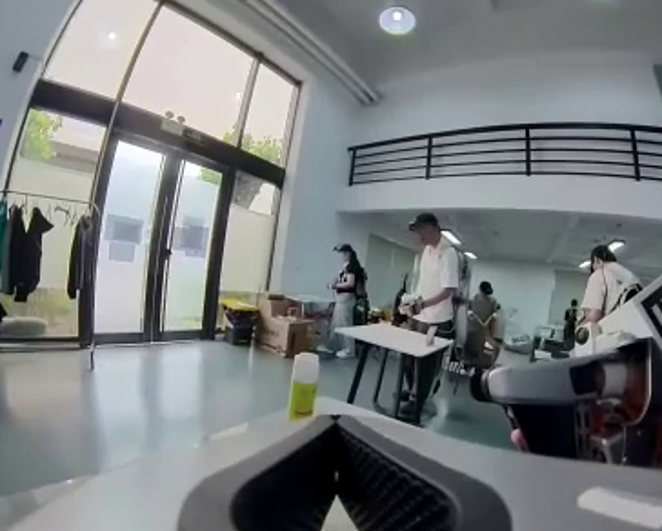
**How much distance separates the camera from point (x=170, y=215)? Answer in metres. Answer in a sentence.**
Point (x=170, y=215) lies at roughly 3.10 metres from the camera.

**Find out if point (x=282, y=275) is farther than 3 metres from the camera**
yes

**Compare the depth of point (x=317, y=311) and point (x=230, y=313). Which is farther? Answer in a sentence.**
When point (x=317, y=311) and point (x=230, y=313) are compared by camera distance, the farther is point (x=317, y=311).

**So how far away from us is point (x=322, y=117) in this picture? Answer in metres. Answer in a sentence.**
The depth of point (x=322, y=117) is 4.58 metres.

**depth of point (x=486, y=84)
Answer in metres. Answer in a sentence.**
Point (x=486, y=84) appears at a camera distance of 3.70 metres.

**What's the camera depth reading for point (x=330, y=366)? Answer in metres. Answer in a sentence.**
Point (x=330, y=366) has a depth from the camera of 3.32 metres.

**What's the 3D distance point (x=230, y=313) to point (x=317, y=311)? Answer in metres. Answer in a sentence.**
The direct distance between point (x=230, y=313) and point (x=317, y=311) works out to 1.31 metres.

